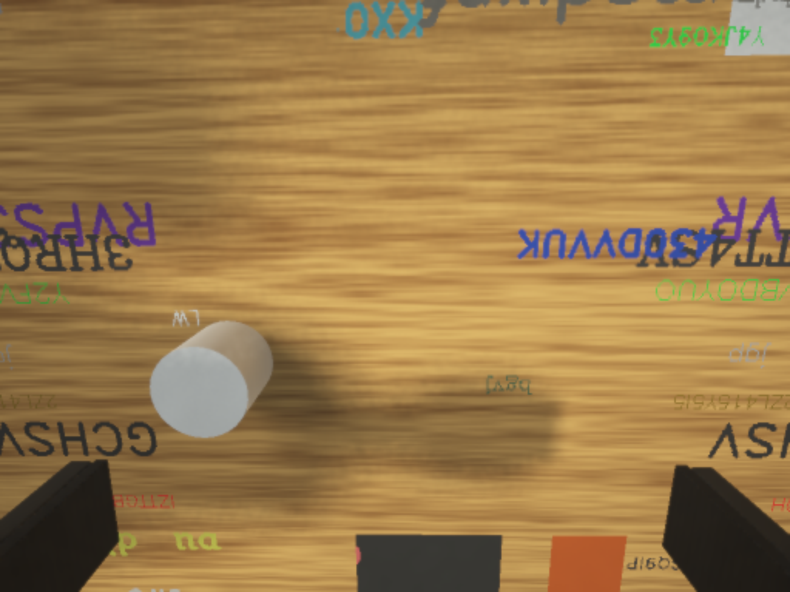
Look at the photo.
Q1. Which direction, up or down in its own view, must the hand go to point right at the cap? Answer in a sentence.
A1. Camera frame says up.

Q2. Which direction, up or down in its own view, must the hand go to point right at the spot at pixel column 127, row 70? Answer in a sentence.
A2. Camera frame says up.

Q3. Which direction, up or down in its own view, must the hand go to point right at the spot at pixel column 249, row 204? Answer in a sentence.
A3. Camera frame says up.

